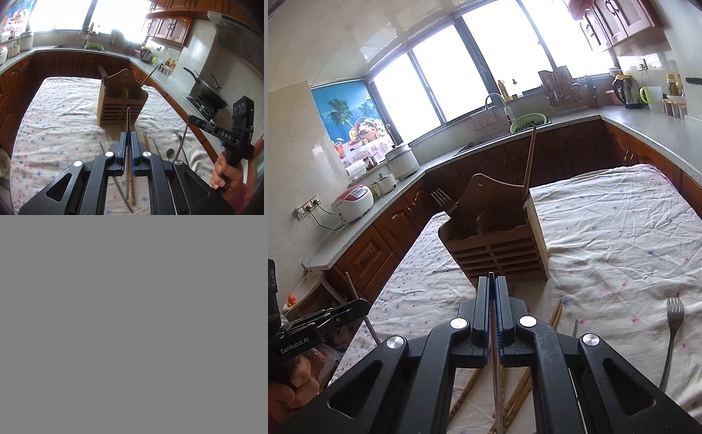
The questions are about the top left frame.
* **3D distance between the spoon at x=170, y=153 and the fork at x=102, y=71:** 0.351 metres
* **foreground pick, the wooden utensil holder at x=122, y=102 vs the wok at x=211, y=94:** the wooden utensil holder
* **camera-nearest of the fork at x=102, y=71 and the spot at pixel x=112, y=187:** the spot at pixel x=112, y=187
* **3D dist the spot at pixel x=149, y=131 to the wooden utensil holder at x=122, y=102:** 0.173 metres
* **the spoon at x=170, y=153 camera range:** 0.313 metres
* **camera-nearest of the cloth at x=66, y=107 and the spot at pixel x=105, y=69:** the cloth at x=66, y=107
